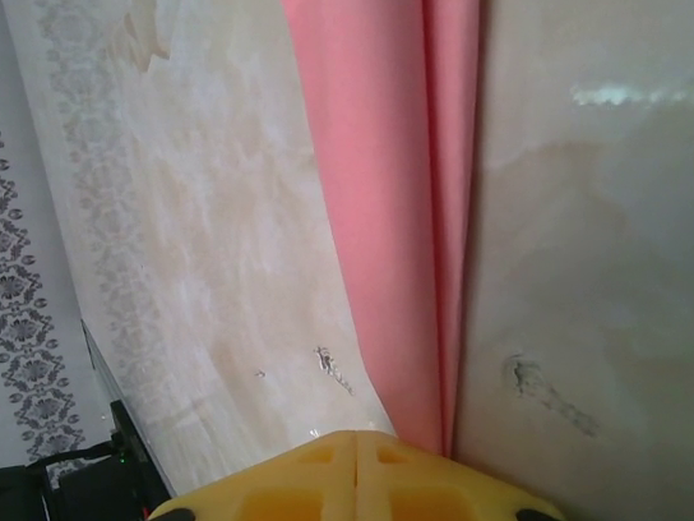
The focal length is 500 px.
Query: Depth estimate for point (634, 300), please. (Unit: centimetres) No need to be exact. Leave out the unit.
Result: 5
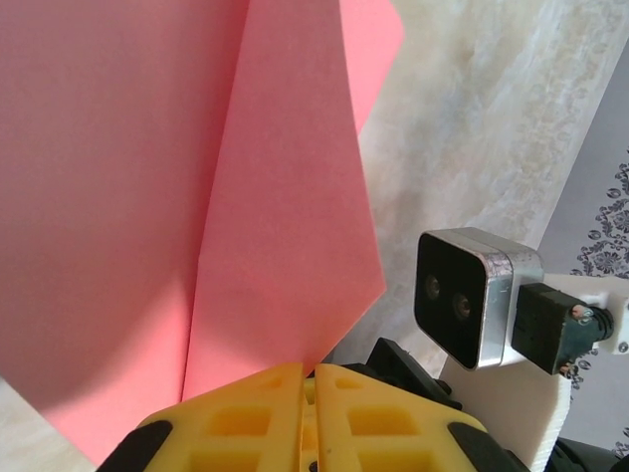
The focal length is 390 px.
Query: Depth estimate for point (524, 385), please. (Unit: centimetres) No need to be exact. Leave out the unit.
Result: 13
